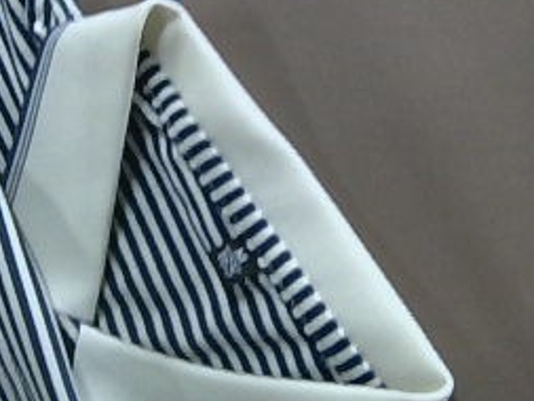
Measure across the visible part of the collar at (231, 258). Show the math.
Actual span ≈ 10.4 cm
Opposite edges: (75, 365), (326, 194)
Span in the image = √((326 - 75)² + (365 - 194)²) = 304 px
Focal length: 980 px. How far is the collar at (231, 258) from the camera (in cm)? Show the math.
Depth = focal length × actual span / span in the image = 980 × 10.4 / 304 = 33.5 cm
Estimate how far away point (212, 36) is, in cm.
34.0
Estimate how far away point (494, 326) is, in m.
0.315
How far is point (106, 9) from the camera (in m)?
0.349
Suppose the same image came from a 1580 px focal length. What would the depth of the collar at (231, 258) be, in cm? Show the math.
Depth = focal length × actual span / span in the image = 1580 × 10.4 / 304 = 54.1 cm
